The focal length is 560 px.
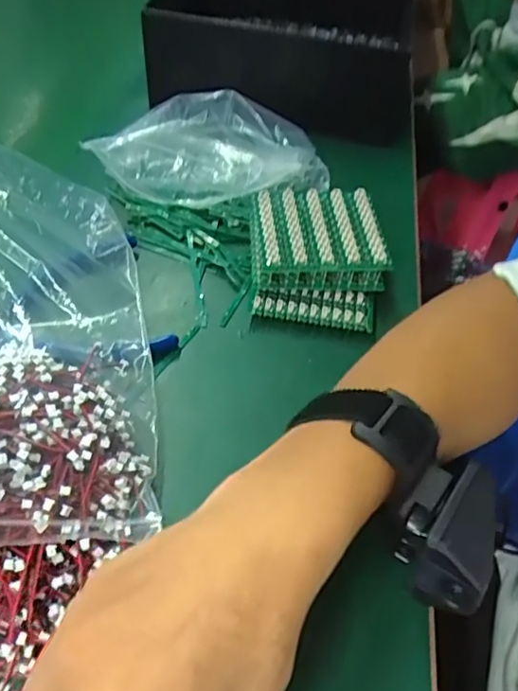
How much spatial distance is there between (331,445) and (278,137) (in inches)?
11.28

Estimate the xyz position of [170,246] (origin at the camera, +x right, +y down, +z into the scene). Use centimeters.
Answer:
(-6.6, -7.4, 42.0)

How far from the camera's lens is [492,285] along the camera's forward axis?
1.013 feet

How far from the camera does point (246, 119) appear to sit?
43.1cm

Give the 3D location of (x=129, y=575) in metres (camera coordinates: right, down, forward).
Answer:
(-0.047, 0.083, 0.203)

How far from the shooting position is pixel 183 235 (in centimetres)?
42.2

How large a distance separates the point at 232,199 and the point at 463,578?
31.4 cm

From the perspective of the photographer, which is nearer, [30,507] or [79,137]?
[30,507]

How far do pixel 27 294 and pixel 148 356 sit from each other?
73 millimetres

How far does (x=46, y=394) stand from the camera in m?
0.281

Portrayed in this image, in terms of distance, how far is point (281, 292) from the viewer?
378mm

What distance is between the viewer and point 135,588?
0.196 meters

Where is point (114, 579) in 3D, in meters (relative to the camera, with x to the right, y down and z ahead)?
(-0.052, 0.085, 0.204)

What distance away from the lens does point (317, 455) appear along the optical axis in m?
0.225

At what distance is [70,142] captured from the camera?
65.3 cm

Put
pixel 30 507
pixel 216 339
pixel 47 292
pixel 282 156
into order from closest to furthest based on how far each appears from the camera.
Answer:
pixel 30 507 < pixel 47 292 < pixel 216 339 < pixel 282 156

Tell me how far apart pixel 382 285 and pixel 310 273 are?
5.0 centimetres

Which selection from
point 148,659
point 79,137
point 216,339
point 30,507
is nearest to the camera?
point 148,659

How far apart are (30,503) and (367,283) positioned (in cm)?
24.4

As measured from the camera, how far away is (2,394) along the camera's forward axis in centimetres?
27.5

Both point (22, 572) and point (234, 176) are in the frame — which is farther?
point (234, 176)

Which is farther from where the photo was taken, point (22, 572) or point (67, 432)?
point (67, 432)

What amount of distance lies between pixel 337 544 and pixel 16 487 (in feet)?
0.489
